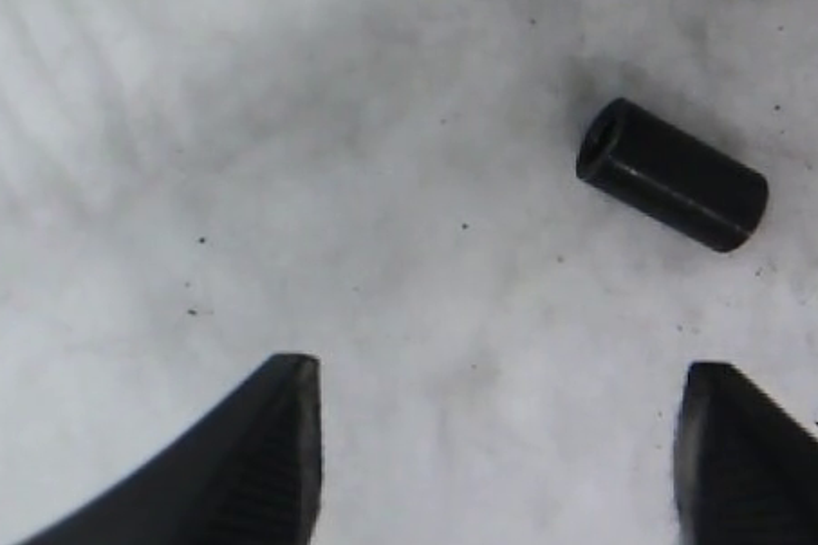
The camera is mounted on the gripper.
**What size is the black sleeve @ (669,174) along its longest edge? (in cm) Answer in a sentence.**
Along its longest axis, the black sleeve @ (669,174) measures 3.6 centimetres.

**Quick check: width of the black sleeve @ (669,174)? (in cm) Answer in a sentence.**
The span of the black sleeve @ (669,174) from edge to edge is 1.7 centimetres.

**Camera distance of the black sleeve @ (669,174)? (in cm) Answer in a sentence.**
From the viewpoint of this photo, the black sleeve @ (669,174) is 16.0 centimetres away.

